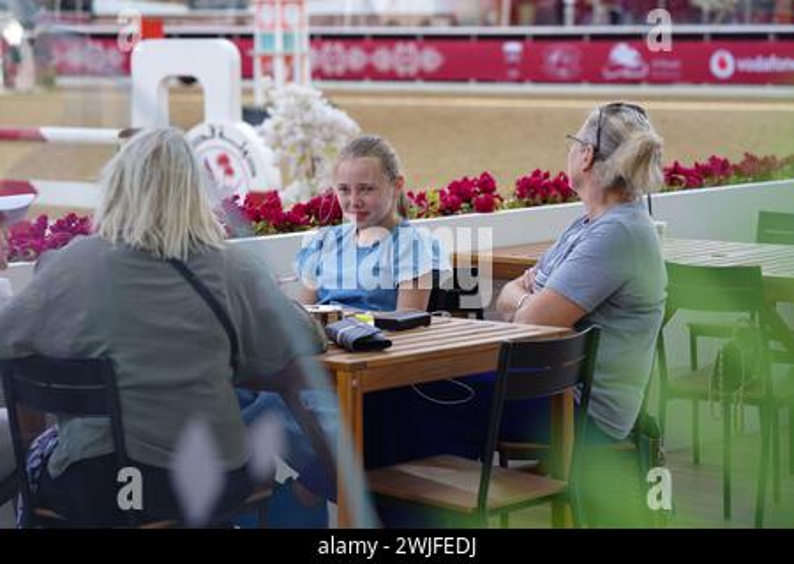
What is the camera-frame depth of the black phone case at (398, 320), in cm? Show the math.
Edges: (374, 322), (431, 320)
Physical size across the view: about 12.8 cm
Size in pixels = sqrt((431 - 374)^2 + (322 - 320)^2) = 57 px
Focal length: about 2490 px
Depth = focal length * physical size / size in pixels = 2490 * 12.8 / 57 = 559.2 cm
